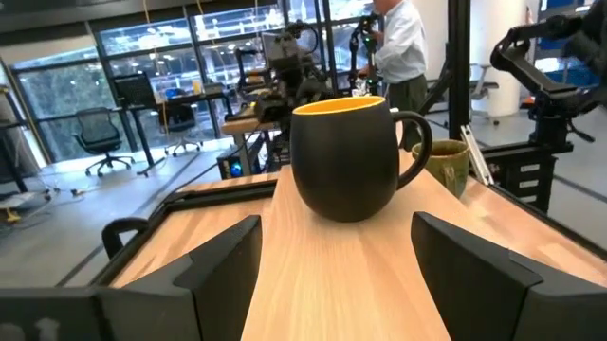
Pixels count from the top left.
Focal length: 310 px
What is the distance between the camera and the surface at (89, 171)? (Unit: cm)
462 centimeters
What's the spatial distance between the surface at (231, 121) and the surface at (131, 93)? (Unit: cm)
249 centimeters
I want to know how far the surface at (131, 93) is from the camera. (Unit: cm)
389 centimeters
